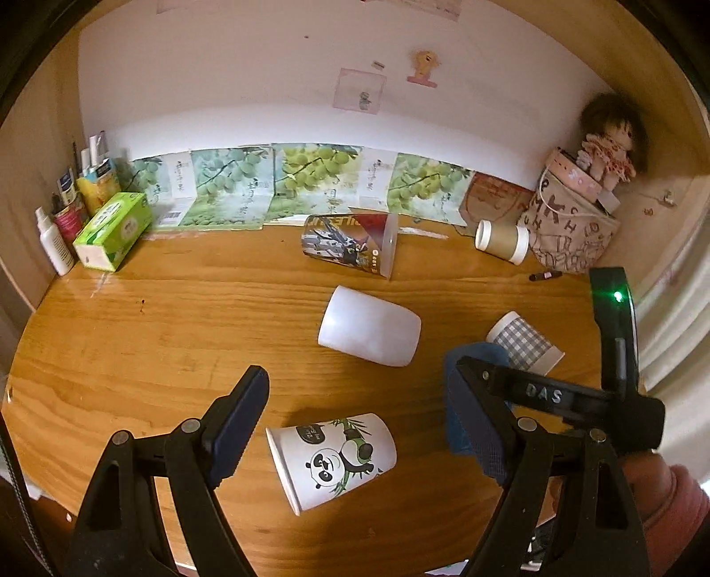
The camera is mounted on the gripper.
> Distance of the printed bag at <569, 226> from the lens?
378 mm
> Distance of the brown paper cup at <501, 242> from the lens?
399 mm
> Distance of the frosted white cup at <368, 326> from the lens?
241 mm
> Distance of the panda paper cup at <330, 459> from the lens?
155 mm
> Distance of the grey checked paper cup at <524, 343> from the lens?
251 mm
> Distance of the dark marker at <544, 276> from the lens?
415 mm
